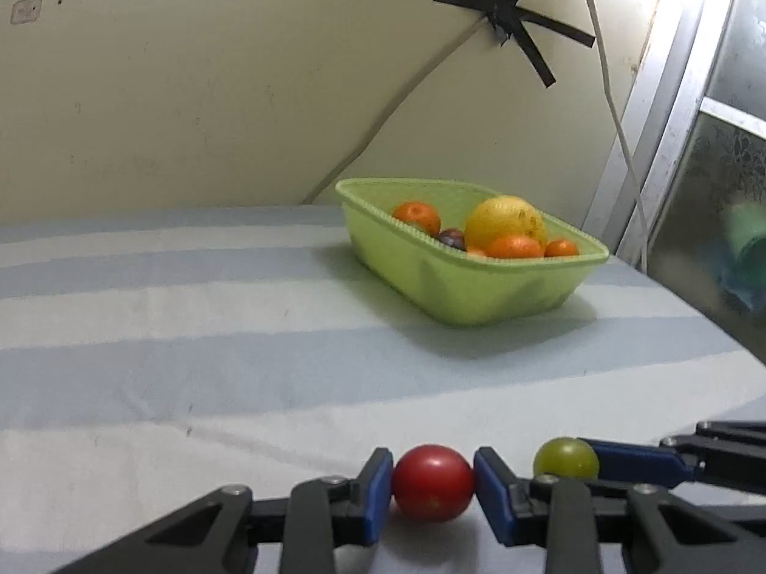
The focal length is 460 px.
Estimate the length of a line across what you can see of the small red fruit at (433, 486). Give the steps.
Real size ~ 2.7 cm
Edge pixels: (433, 444), (433, 522)
Size in the image = 522 - 444 = 78 px
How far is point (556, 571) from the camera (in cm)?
6.8
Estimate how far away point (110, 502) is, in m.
0.131
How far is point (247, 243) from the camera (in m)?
0.338
